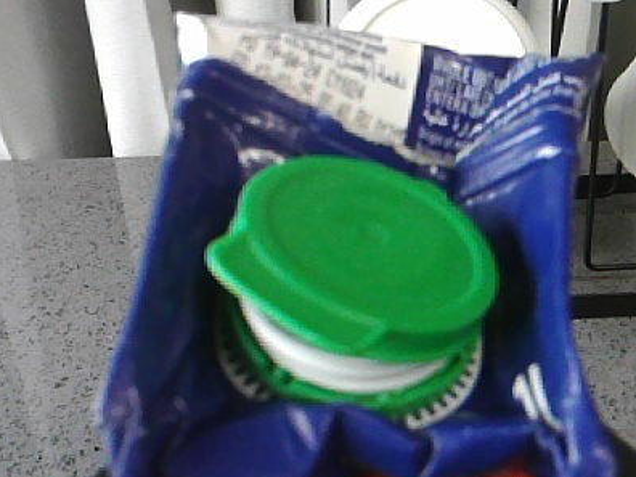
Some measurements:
- farther from camera: the spot at pixel column 419, row 225 than the spot at pixel column 71, row 395?
- no
- I want to know how far the spot at pixel column 517, row 127 is from the camera. (Unit: cm)
- About 9.1 cm from the camera.
- Report the depth value at the spot at pixel column 373, row 458. (Unit: cm)
- I'd estimate 7.7 cm.
- At what distance from the camera does the carton at column 368, row 403 appear (cm)?
- Around 7.8 cm.
- I'd like the distance from the camera to the cap at column 352, row 259. (Unit: cm)
- Somewhere near 8.1 cm.
- So how far is the carton at column 368, row 403 from the spot at pixel column 150, row 320 (cm)?
- It's about 2.3 cm.
- What distance separates the spot at pixel column 150, row 320 from the camera (cm)?
- It's roughly 7.5 cm from the lens.
- Give me the direct distance from the spot at pixel column 373, row 458 to the cap at column 352, row 259. (Unit: cm)
- Straight line: 2.0 cm.
